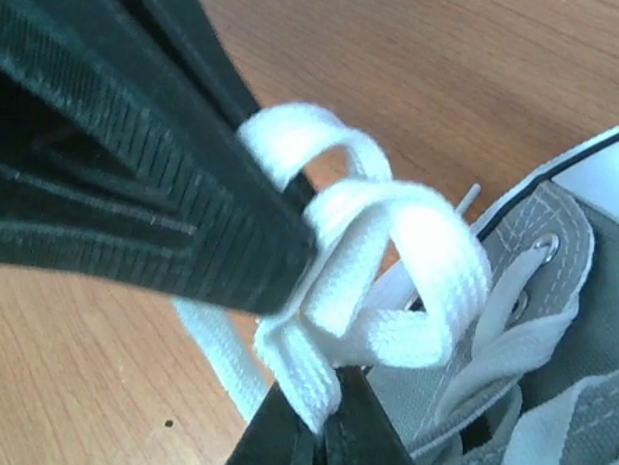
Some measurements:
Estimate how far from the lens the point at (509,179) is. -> 184 millimetres
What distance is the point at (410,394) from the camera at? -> 138 millimetres
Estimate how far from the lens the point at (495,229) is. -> 148 millimetres
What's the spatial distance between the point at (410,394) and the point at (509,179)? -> 86 millimetres
